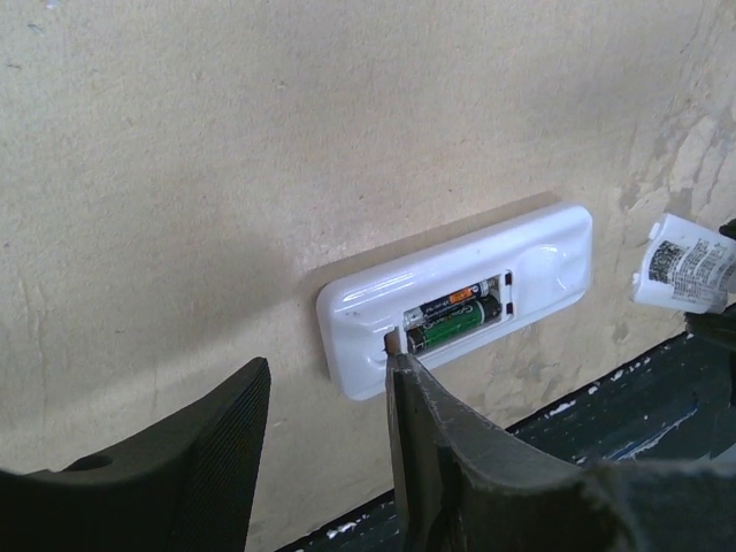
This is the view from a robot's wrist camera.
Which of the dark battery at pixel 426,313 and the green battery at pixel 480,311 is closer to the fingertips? the dark battery
